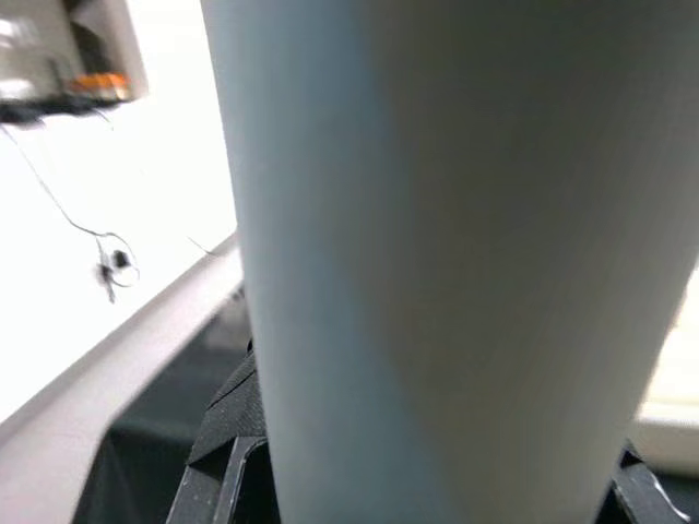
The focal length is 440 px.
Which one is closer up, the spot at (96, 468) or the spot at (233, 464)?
The spot at (233, 464)
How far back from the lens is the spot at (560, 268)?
42 mm
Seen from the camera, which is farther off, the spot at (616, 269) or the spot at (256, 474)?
The spot at (256, 474)
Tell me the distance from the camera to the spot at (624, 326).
47 mm
